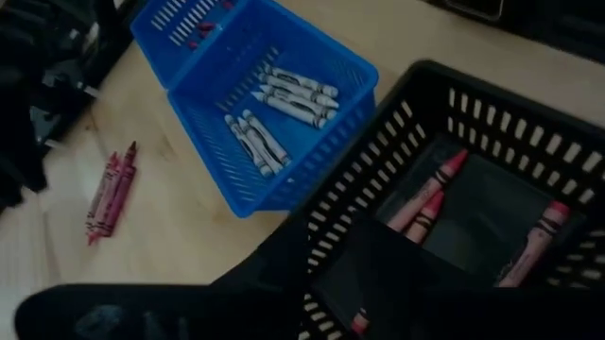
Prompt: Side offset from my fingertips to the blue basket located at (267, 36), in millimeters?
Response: 43mm left or so.

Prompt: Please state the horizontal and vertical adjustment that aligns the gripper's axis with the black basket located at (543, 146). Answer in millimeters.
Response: Move the gripper 93mm right and 21mm up.

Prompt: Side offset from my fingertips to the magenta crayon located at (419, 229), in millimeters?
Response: 54mm right or so.

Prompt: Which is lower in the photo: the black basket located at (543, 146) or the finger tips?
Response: The finger tips are lower in the photo.

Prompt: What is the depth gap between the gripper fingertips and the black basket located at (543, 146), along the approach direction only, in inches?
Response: 1.2in forward.

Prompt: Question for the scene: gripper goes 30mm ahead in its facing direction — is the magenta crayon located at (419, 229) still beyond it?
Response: yes

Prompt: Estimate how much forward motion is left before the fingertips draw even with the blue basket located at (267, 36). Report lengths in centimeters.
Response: Close to 19.3cm.

